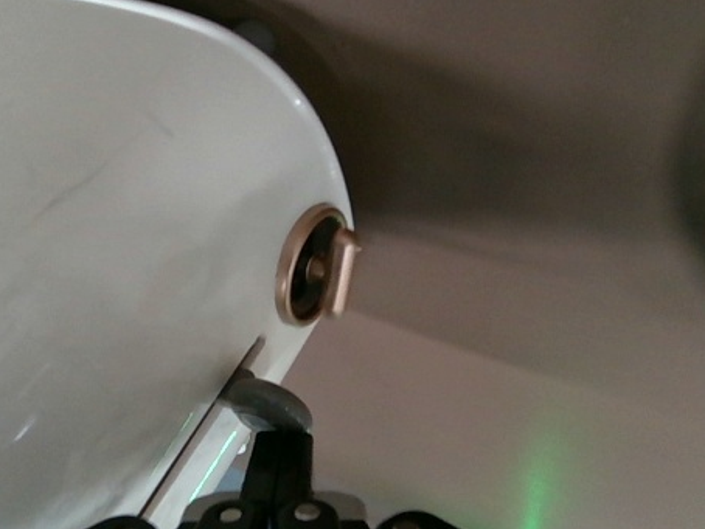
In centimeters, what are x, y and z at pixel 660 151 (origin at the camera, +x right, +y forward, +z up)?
(7.8, 15.3, 2.9)

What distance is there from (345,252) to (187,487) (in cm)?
7.9

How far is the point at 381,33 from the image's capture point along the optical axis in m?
0.163

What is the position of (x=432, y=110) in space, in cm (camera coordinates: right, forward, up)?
(2.3, 17.6, 4.5)

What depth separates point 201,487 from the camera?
162 mm

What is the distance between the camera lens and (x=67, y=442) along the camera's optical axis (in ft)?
0.405

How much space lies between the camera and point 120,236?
0.441 feet

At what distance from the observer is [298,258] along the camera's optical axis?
0.575 ft

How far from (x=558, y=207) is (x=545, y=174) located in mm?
13

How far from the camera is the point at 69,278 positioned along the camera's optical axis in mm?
127

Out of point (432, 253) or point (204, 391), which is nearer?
point (204, 391)

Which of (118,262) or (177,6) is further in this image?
(177,6)

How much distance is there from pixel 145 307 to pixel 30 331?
0.080 feet

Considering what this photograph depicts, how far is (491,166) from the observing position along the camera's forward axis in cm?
18.3

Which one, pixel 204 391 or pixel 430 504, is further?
pixel 430 504

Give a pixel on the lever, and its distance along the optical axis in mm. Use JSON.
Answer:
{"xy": [340, 276], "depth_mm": 184}

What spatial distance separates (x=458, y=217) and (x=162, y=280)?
0.108 m

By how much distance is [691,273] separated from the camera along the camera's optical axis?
0.589 ft
